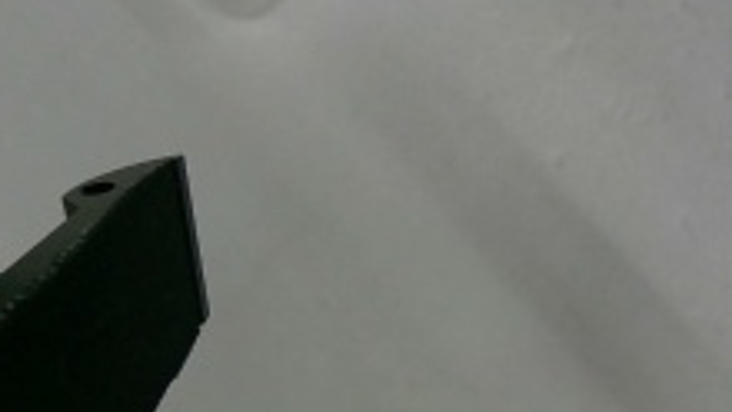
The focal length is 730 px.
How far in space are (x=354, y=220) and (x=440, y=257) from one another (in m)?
0.028

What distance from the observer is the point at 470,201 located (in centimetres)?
21.0

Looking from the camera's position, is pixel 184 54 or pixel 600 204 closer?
pixel 600 204

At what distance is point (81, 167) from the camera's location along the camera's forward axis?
245mm

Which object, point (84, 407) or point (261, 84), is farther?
point (261, 84)

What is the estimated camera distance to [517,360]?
0.204 meters

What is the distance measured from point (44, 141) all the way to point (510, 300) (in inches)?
6.24

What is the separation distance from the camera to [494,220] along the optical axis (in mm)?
208

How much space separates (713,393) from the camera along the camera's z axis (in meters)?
0.189

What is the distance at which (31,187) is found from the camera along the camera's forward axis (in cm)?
24.9

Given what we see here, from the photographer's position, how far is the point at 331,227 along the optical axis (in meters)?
0.221

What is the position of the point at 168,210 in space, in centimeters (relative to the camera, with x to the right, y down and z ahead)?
(-2.5, 0.1, 9.8)

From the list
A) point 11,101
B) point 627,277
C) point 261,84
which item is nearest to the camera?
point 627,277

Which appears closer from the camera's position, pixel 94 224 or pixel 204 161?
pixel 94 224

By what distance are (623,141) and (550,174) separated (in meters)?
0.023

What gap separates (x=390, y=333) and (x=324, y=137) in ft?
0.204

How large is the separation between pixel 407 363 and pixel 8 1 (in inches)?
7.08

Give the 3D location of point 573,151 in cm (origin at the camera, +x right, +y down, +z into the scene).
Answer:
(6.0, -1.6, 20.4)

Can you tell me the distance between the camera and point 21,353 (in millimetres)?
68

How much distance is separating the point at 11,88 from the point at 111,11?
0.042 m

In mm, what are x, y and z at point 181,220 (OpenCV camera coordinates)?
(-24, 2, 102)

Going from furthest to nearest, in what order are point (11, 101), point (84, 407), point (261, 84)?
point (11, 101)
point (261, 84)
point (84, 407)

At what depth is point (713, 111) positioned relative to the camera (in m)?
0.194
